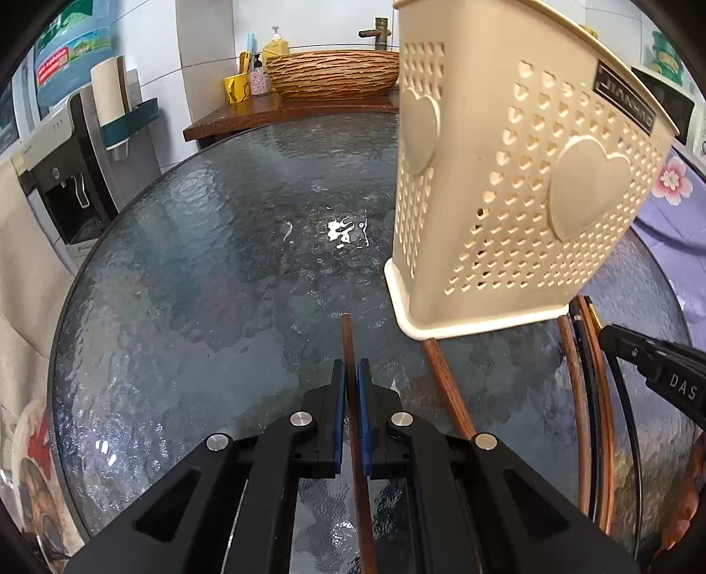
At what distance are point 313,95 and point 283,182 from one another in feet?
1.551

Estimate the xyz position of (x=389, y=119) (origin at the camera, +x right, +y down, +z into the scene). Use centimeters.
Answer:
(7.0, -34.2, 43.9)

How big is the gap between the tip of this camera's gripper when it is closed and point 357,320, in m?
0.032

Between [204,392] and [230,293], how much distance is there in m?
0.069

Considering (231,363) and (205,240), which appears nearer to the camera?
(231,363)

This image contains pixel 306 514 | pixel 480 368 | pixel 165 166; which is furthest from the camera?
pixel 165 166

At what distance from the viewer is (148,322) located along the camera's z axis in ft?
0.490

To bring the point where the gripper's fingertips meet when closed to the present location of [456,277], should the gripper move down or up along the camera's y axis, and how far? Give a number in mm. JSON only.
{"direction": "up", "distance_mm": 43}

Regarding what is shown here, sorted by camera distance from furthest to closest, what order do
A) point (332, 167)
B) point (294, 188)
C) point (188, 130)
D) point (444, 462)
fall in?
point (188, 130) → point (332, 167) → point (294, 188) → point (444, 462)

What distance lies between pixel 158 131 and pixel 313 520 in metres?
0.934

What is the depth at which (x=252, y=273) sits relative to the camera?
0.583 feet

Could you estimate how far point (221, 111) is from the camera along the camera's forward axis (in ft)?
1.975

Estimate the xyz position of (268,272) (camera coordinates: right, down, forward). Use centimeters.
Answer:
(-5.7, -1.7, 17.9)

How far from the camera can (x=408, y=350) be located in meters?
0.143

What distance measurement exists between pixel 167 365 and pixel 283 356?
0.076 meters

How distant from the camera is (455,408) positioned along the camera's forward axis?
116 millimetres

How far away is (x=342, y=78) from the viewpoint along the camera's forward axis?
487mm

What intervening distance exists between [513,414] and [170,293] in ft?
0.769

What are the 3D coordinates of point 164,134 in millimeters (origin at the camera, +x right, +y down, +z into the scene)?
(-562, -484, 551)

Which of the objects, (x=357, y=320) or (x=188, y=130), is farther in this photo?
(x=188, y=130)

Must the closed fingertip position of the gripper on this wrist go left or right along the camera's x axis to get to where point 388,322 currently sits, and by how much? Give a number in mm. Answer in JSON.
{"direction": "right", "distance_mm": 21}

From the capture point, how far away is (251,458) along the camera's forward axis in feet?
0.202

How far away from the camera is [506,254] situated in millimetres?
100

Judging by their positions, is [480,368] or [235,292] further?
[235,292]

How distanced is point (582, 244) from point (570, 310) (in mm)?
82

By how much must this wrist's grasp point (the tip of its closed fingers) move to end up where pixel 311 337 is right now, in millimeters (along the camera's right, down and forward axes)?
(-23, -12, 17)

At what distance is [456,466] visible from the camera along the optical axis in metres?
0.062
